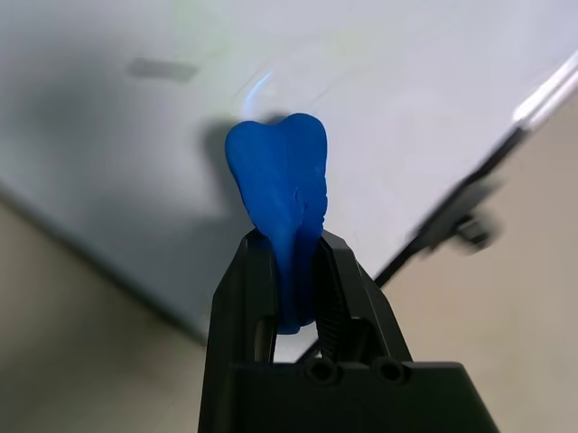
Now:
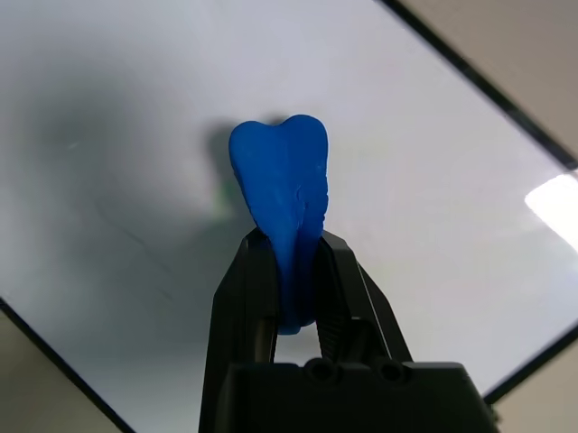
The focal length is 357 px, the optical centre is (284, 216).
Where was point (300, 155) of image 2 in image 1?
moved
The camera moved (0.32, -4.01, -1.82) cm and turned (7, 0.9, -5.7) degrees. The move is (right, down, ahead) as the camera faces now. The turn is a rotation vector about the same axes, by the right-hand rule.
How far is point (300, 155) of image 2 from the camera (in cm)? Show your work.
Match in image 1: it moved, so can't triangulate
Depth ≈ 12.0 cm
